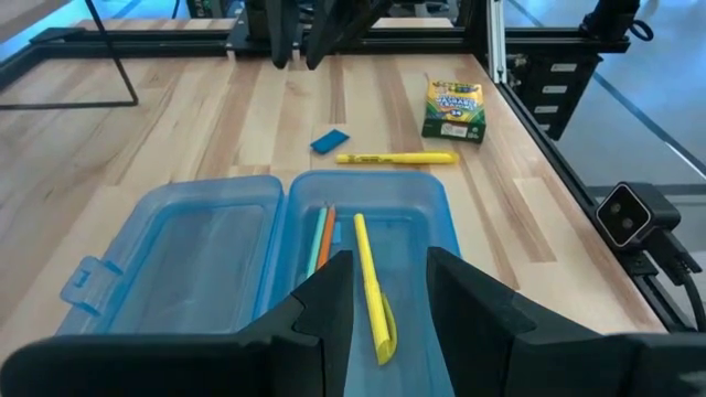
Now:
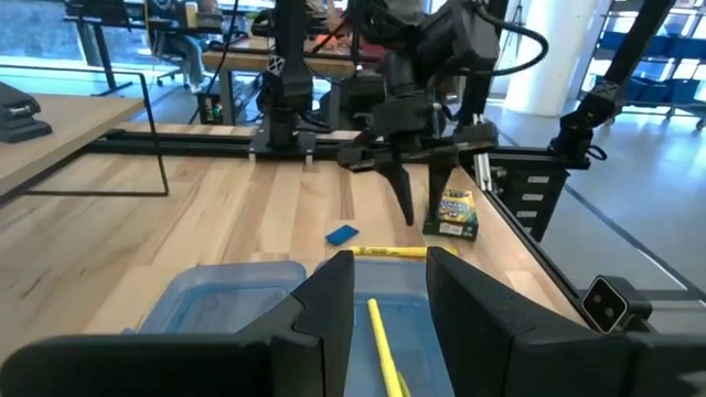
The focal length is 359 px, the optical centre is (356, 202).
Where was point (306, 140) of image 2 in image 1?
[291, 31]
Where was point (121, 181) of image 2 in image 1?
[86, 90]
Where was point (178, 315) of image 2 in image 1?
[148, 238]
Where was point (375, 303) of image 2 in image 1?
[362, 220]
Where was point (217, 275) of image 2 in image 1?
[191, 192]
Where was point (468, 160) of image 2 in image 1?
[481, 47]
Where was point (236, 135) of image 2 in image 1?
[213, 28]
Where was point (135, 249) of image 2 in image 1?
[103, 168]
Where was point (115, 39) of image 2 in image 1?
out of view
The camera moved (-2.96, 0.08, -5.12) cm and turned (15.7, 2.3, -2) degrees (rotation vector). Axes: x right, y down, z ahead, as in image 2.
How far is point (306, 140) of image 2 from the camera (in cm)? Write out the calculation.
Same point in image 1: (291, 31)
Lens distortion: small
With the camera's turn undone = (291, 31) rotated by (-15.7, -2.3, 2) degrees = (286, 137)
Parallax in x = 286 - 306 = -20 px
Pixels from centre = 286 - 356 = -70 px
Depth = (focal length × move right - pixels from centre × move ahead) / parallax = (359 × (-2.96) - (-70) × (-5.12)) / (-20) = (-1062.64 - 358.4) / (-20) = -1421.04 / (-20) = 71.1 cm
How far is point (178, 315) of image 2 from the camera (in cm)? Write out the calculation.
Same point in image 1: (148, 238)
Lens distortion: small
With the camera's turn undone = (148, 238) rotated by (-15.7, -2.3, 2) degrees = (110, 337)
Parallax in x = 110 - 178 = -68 px
Pixels from centre = 110 - 356 = -246 px
Depth = (focal length × move right - pixels from centre × move ahead) / parallax = (359 × (-2.96) - (-246) × (-5.12)) / (-68) = (-1062.64 - 1259.52) / (-68) = -2322.16 / (-68) = 34.1 cm
